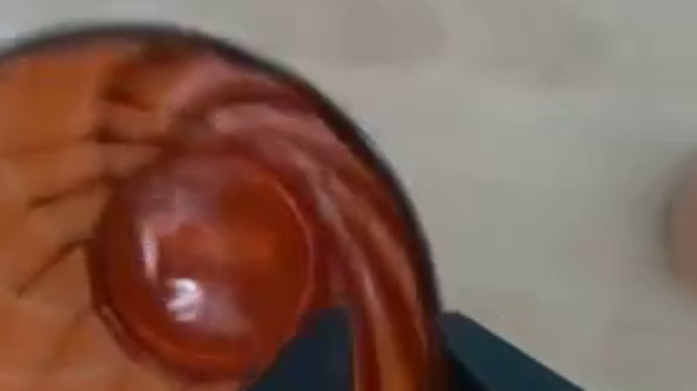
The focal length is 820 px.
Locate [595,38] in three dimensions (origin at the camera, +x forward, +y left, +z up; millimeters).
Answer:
(235, -70, 45)

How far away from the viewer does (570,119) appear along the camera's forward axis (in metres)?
0.235

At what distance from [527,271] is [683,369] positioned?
2.13 inches

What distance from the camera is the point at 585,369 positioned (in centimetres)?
23.6

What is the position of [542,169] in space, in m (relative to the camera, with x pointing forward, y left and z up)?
(0.235, -0.055, 0.007)

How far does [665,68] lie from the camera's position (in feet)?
0.772

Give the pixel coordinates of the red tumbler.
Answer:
(124, 347)

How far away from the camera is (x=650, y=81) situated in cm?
23.5

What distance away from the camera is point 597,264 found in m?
0.236

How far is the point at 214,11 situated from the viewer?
0.751ft

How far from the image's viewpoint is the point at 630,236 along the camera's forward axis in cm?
23.6

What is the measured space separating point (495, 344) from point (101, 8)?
0.173 meters

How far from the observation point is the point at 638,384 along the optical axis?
0.237 metres
